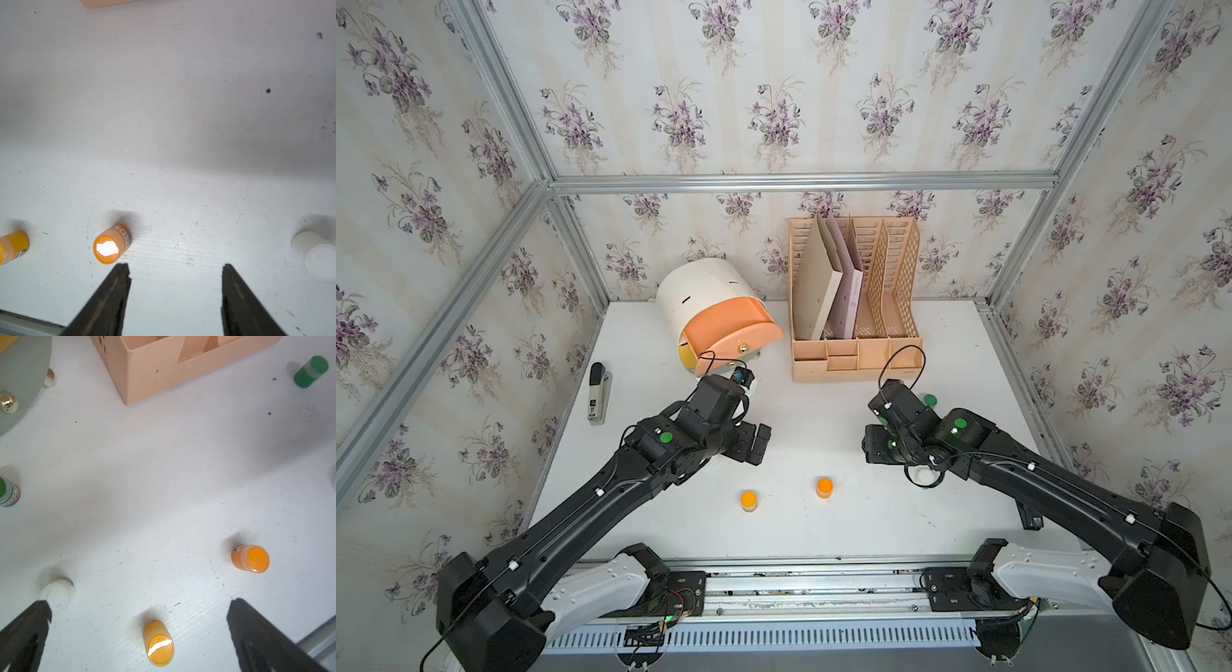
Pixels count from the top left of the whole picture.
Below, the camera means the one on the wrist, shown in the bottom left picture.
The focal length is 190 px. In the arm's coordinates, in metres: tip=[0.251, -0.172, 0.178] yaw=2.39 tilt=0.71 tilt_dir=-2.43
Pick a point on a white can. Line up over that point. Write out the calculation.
White can: at (58, 593)
Going straight down, the gripper lands at: (129, 571)
Error right in the image ≈ -0.084 m
Error up in the image ≈ -0.020 m
Image right, in the arm's axes = (cos(yaw), sin(yaw)) = (cos(2.39), sin(2.39)) = (-0.731, 0.683)
Image up, in the arm's axes = (-sin(yaw), cos(yaw)) = (-0.683, -0.731)
Move = error right × image right + error up × image up = -0.084 × (-0.731, 0.683) + (-0.020) × (-0.683, -0.731) = (0.075, -0.043) m
Goal = tip + move = (0.251, -0.172) + (0.075, -0.043) = (0.326, -0.215) m
Length of the move = √(0.075² + (-0.043)²) = 0.086 m
Lined up to begin with (within 0.02 m)? 0.086 ≥ 0.02, so no
